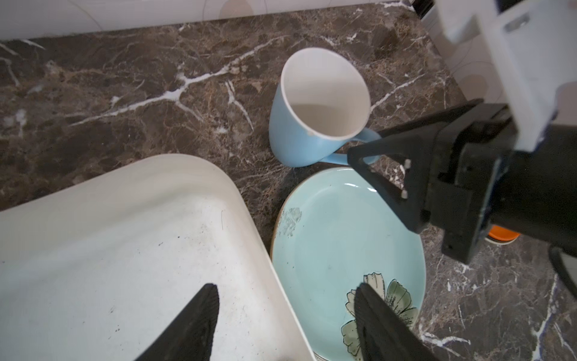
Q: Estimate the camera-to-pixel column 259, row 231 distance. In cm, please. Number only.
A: 23.0
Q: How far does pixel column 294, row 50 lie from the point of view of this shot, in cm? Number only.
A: 30.7
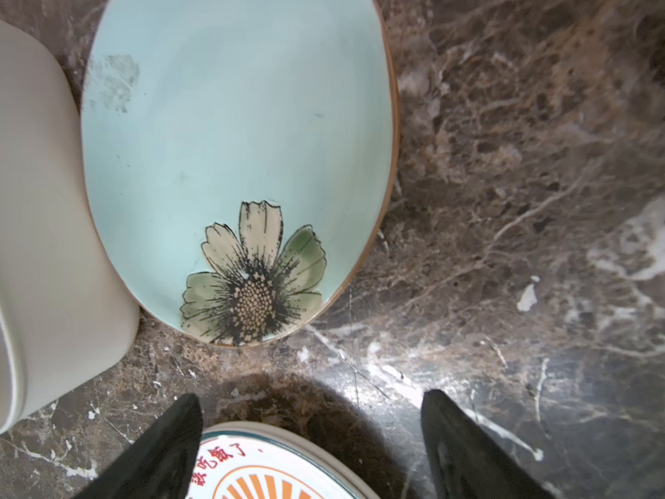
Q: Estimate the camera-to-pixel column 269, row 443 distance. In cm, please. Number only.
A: 15.1
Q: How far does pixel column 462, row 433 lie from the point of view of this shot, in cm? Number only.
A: 7.5
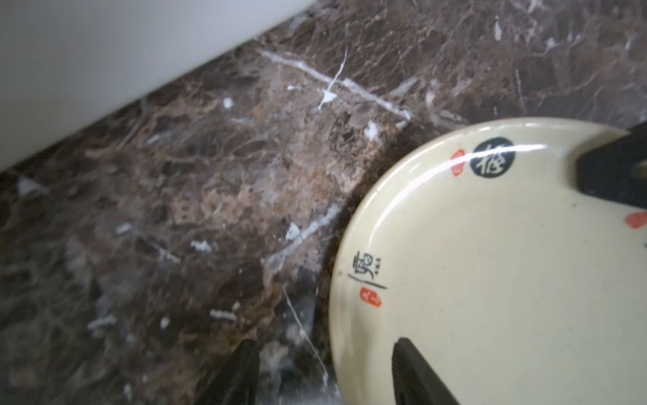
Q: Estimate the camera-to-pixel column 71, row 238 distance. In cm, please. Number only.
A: 8.9
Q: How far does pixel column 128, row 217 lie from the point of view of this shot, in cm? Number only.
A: 9.5
